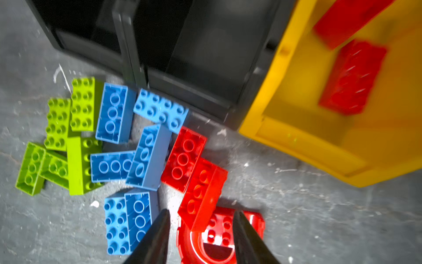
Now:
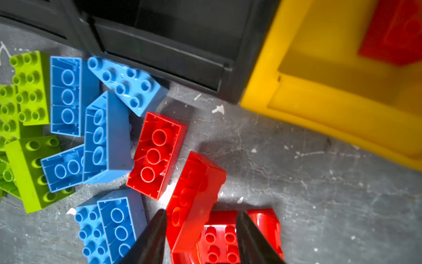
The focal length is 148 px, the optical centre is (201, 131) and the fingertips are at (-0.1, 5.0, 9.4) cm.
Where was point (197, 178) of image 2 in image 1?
[207, 178]
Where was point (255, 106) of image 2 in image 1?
[248, 134]
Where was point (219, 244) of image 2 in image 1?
[218, 229]
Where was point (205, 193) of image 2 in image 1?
[213, 187]
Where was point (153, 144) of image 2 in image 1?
[183, 150]
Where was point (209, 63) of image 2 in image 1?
[221, 105]
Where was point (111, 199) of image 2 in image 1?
[135, 193]
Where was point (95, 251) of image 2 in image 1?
[116, 236]
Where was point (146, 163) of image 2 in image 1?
[177, 164]
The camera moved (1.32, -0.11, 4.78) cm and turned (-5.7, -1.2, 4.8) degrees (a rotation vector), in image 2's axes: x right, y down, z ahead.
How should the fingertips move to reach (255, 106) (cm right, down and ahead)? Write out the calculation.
Same point in image 1: (248, 134)
Lens distortion: small
Corrected for the turn = (248, 134) rotated by (5.7, 1.2, -4.8) degrees = (251, 115)
Disparity in y = 115 - 106 = 9 px, too small to triangulate
Depth by eye ≈ 9.4 cm
Right of the camera = (x - centre x) · depth / focal length = (255 - 201) · 9.4 / 148 = 3.4 cm
Down from the camera = (y - centre y) · depth / focal length = (106 - 131) · 9.4 / 148 = -1.6 cm
Offset = (right, down, depth) - fingertips = (3.4, -1.6, 9.4) - (-0.1, 5.0, 9.4) = (3.5, -6.6, 0.0) cm
Would closing now pinch that exact spot? no
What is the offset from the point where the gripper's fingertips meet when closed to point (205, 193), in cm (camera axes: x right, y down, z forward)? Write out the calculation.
Same point in image 1: (213, 187)
Lens distortion: small, but non-square pixels can throw off triangulation
Depth by eye ≈ 10.6 cm
Right of the camera ≈ 0.2 cm
Down from the camera ≈ 4.1 cm
Offset = (right, down, depth) - fingertips = (0.2, 4.1, 10.6) - (-0.1, 5.0, 9.4) = (0.3, -0.9, 1.2) cm
Would closing now pinch that exact spot? maybe
